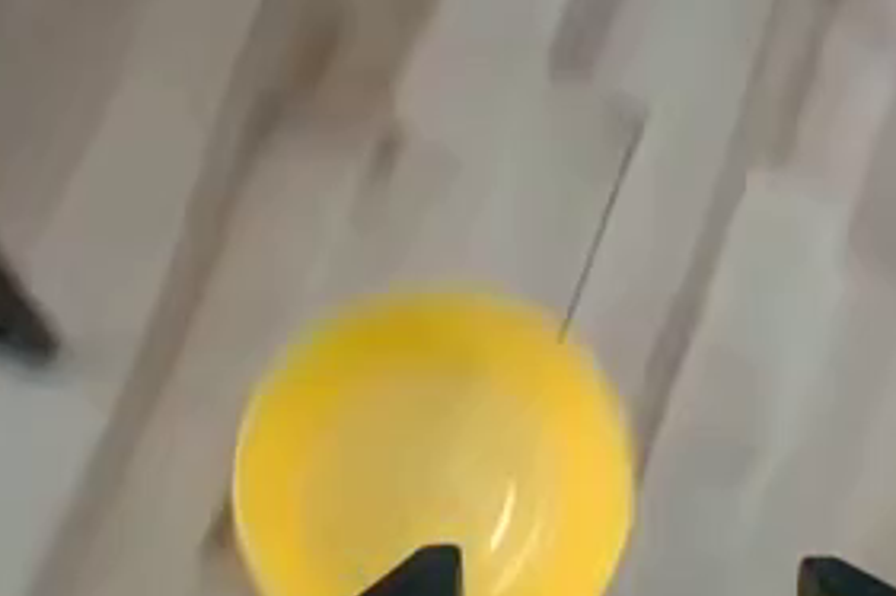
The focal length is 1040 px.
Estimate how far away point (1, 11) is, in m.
0.350
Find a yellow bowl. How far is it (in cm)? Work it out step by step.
Position in the image: (432, 435)
Opposite edges: (244, 427), (630, 525)
Size in pixels = √((630 − 244)² + (525 − 427)²) = 398 px
Physical size ≈ 12.6 cm
Depth = focal length × physical size / size in pixels = 1040 × 12.6 / 398 = 32.9 cm
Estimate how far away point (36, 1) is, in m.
0.352
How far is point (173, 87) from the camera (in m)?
0.357
